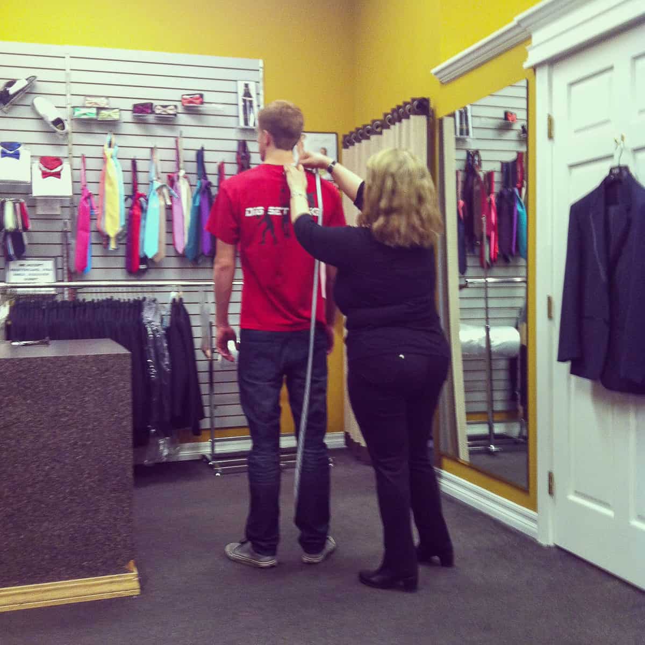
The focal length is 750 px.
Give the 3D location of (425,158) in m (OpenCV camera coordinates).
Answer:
(0.57, -0.91, 4.14)

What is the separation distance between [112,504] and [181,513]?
114cm

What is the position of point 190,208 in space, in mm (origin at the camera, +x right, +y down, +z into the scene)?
(-852, -731, 4801)

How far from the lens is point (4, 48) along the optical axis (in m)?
4.62

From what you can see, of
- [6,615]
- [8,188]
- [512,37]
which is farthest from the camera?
[8,188]

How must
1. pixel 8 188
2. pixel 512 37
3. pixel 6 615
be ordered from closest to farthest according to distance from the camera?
pixel 6 615, pixel 512 37, pixel 8 188

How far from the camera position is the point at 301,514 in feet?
9.41

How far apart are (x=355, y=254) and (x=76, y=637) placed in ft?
4.84

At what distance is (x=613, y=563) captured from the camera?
2.81 m

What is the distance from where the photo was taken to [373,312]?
96.6 inches

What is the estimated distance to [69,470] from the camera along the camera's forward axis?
2.58 m

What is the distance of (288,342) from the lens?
2.79 meters

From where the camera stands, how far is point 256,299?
2.79 m

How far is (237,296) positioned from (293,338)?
2.35 meters

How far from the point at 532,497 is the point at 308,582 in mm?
1204

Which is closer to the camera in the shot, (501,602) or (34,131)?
(501,602)

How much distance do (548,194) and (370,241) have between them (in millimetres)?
1119

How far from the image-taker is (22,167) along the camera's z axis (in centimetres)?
444

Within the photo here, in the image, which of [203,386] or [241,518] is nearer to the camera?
[241,518]

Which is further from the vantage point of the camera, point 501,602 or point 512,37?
point 512,37

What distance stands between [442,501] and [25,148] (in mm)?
3282

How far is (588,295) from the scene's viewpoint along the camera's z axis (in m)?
2.82

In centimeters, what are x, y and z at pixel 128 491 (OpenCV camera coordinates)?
(-69, 60, 264)
